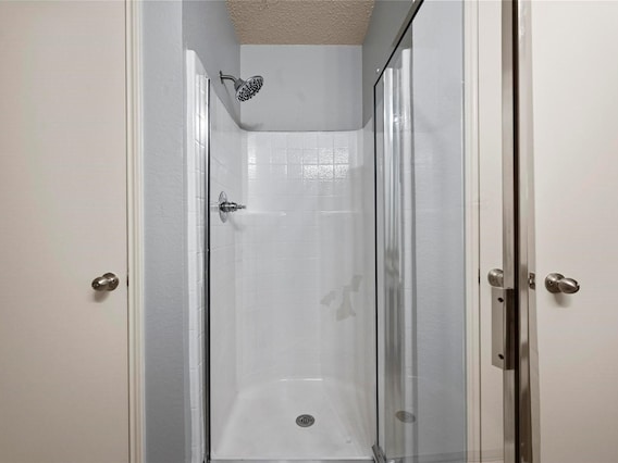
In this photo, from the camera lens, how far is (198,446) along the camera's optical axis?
44.6 inches

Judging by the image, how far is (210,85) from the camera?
1266mm

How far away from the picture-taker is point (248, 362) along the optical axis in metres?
1.72

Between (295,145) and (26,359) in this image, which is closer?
(26,359)

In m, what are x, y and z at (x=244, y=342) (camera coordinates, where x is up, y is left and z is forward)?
(-0.56, 0.33, 1.74)

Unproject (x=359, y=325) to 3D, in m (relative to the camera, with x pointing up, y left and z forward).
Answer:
(-0.38, -0.20, 1.40)

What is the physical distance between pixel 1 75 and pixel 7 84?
3 cm

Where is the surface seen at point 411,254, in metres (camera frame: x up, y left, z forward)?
(-0.06, -0.25, 0.84)

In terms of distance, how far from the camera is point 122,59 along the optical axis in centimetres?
101

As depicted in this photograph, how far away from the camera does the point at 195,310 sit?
112 cm

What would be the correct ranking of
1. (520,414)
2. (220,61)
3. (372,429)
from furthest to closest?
(220,61) → (372,429) → (520,414)

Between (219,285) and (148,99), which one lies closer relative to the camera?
(148,99)

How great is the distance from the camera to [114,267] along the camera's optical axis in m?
1.02

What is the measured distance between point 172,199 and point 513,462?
996 millimetres

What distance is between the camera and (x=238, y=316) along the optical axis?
173 cm

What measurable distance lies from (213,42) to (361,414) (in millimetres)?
1551

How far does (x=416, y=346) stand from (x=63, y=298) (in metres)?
1.00

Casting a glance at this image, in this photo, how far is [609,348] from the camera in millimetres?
308

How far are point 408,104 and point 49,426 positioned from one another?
1366mm

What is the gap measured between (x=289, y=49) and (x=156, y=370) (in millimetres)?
1492

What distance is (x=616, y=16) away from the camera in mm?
288

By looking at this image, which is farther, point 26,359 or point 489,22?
point 26,359

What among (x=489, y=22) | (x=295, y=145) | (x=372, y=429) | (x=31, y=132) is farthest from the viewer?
(x=295, y=145)
